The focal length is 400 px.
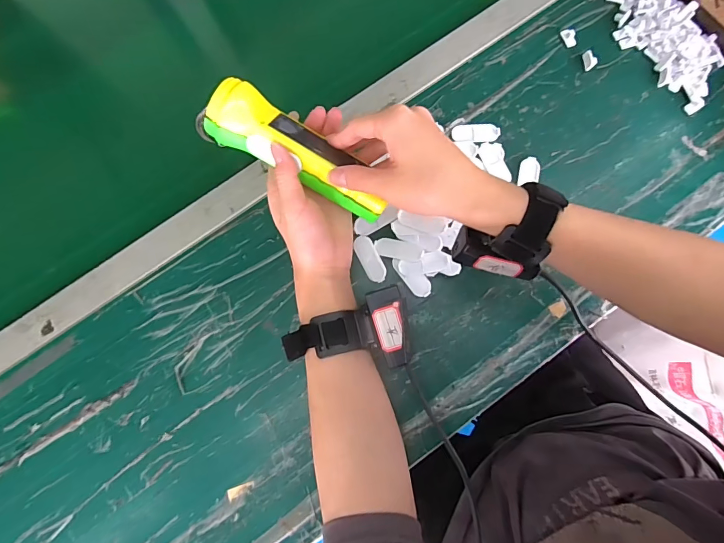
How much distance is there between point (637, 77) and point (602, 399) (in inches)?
14.74

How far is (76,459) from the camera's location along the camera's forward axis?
0.384 metres

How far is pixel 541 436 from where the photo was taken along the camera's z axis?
18.51 inches

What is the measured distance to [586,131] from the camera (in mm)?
416

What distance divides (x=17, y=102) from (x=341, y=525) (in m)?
0.739

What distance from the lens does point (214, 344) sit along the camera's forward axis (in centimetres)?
39.8

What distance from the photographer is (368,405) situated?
1.122ft

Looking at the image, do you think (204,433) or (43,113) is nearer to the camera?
(204,433)

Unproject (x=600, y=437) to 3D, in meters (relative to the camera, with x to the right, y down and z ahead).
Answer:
(0.266, 0.184, 0.446)

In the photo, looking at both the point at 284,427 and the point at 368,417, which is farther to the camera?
the point at 284,427

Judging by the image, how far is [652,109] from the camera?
417 mm

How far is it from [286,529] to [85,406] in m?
0.222

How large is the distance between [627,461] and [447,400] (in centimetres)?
20.8

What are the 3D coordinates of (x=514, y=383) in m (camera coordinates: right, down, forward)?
(0.144, 0.105, 0.379)

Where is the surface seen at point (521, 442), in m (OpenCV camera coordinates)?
(0.187, 0.200, 0.473)

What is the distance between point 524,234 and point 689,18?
37.5cm

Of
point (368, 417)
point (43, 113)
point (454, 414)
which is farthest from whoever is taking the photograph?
point (43, 113)

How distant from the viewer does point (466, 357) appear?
1.262 feet

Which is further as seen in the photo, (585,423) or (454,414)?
(585,423)

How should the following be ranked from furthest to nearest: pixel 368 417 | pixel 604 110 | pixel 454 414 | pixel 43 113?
pixel 43 113 → pixel 604 110 → pixel 454 414 → pixel 368 417

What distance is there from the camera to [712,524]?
1.047ft

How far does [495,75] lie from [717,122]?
0.237 m

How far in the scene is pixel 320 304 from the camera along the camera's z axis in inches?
13.58
